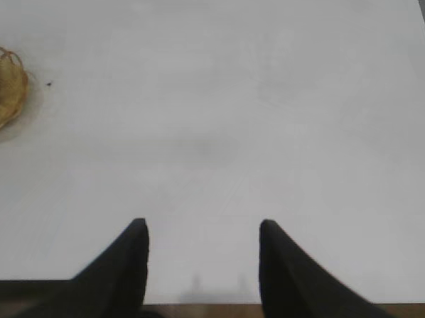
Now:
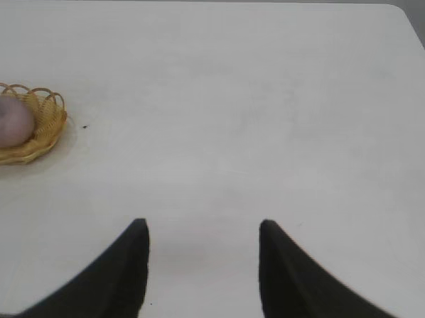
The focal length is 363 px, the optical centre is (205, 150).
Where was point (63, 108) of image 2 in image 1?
[22, 68]
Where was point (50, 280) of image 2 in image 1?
[41, 247]
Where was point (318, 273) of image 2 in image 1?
on the gripper
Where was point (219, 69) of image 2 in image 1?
[186, 5]
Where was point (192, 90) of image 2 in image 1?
[158, 33]
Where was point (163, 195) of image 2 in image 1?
[137, 158]
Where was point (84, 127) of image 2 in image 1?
[49, 84]
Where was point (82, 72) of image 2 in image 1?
[35, 14]
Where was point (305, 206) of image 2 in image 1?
[272, 162]
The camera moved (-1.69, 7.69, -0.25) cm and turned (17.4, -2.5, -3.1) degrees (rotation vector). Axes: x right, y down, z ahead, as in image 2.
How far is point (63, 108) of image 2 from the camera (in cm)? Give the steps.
Same point in image 1: (22, 68)
Lens distortion: small
With the camera's turn undone = (22, 68) rotated by (-17.4, 2.5, 3.1) degrees = (47, 171)
Disparity in y = 171 - 108 = 63 px
Pixels from centre = 171 - 150 = 21 px
Depth = (focal length * move down - pixels from centre * move ahead) / disparity = (363 * 7.69 - 21 * (-0.25)) / 63 = (2791.47 - (-5.25)) / 63 = 2796.72 / 63 = 44.4 cm
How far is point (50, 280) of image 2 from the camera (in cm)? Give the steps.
Same point in image 1: (41, 247)
Lens distortion: small
With the camera's turn undone = (41, 247) rotated by (-17.4, 2.5, 3.1) degrees = (30, 366)
Disparity in y = 366 - 280 = 86 px
Pixels from centre = 366 - 150 = 216 px
Depth = (focal length * move down - pixels from centre * move ahead) / disparity = (363 * 7.69 - 216 * (-0.25)) / 86 = (2791.47 - (-54)) / 86 = 2845.47 / 86 = 33.1 cm
